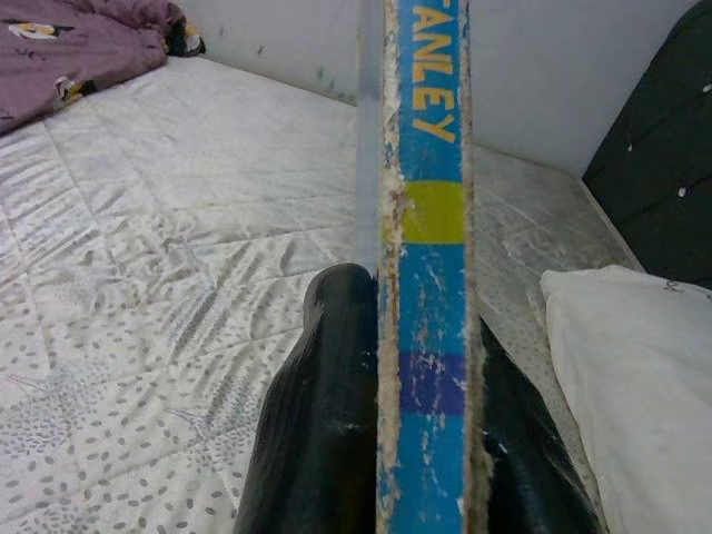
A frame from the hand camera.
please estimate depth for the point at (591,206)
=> 1204 mm.
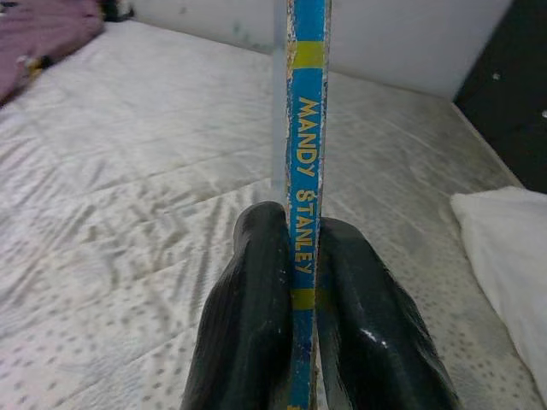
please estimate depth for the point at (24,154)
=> 593 mm.
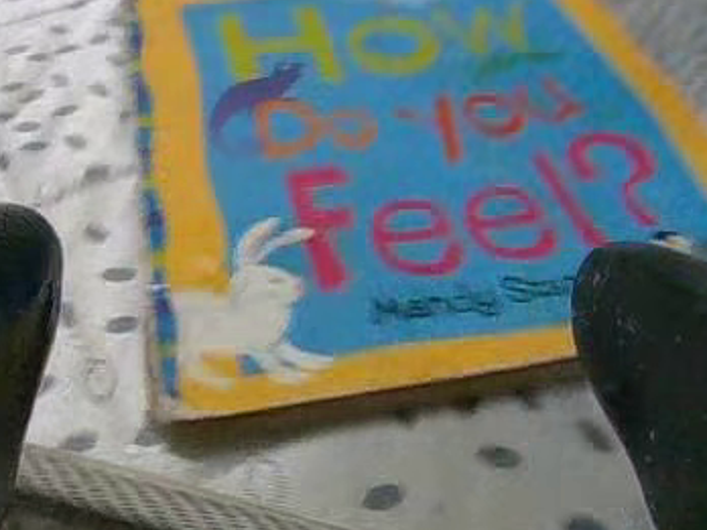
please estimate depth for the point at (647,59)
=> 286 mm.
